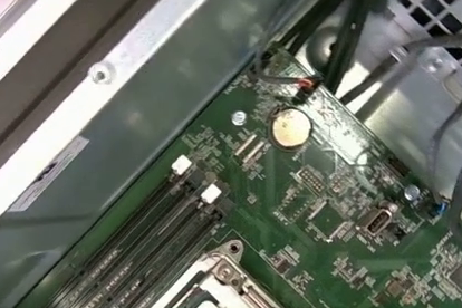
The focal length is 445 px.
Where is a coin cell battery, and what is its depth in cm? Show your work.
Location: (290, 127)
Endpoints: (270, 129), (311, 129)
Span in pixels = 311 - 270 = 41 px
Real span ≈ 2.1 cm
Depth = focal length · real span / span in pixels = 445 · 2.1 / 41 = 22.8 cm
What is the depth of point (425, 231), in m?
0.24
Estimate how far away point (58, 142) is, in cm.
8.8
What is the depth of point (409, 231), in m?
0.24
